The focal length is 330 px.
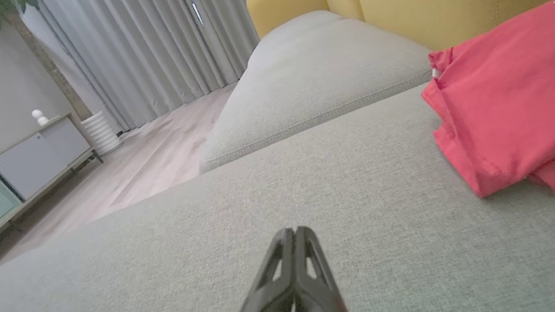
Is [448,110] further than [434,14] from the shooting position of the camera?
No

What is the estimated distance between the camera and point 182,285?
0.251m

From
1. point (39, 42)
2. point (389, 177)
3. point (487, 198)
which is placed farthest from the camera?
point (39, 42)

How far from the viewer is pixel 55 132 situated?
8.710 ft

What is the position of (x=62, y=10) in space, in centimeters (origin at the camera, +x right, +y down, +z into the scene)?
(-214.6, -144.3, 355.5)

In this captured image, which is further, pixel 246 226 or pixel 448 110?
pixel 246 226

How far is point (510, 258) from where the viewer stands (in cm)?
16.2

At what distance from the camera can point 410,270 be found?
0.180 metres

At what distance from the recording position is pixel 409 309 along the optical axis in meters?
0.161

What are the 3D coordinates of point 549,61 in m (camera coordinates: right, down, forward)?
(0.188, -0.066, 0.226)

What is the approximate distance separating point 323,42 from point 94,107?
340.2cm

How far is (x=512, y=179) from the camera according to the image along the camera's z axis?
0.614 ft

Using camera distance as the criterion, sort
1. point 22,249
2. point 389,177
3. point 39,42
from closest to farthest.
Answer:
point 389,177
point 22,249
point 39,42

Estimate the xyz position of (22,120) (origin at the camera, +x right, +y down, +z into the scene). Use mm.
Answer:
(-2106, -291, 2817)

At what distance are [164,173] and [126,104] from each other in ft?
7.701

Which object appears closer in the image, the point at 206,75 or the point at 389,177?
the point at 389,177

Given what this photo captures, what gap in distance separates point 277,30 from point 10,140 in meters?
2.224

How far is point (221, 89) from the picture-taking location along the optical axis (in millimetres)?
3751

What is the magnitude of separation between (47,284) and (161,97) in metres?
3.732

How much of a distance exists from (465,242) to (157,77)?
3978 mm

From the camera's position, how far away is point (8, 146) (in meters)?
2.214

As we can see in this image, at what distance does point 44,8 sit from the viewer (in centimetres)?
354.9

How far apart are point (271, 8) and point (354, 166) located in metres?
2.616
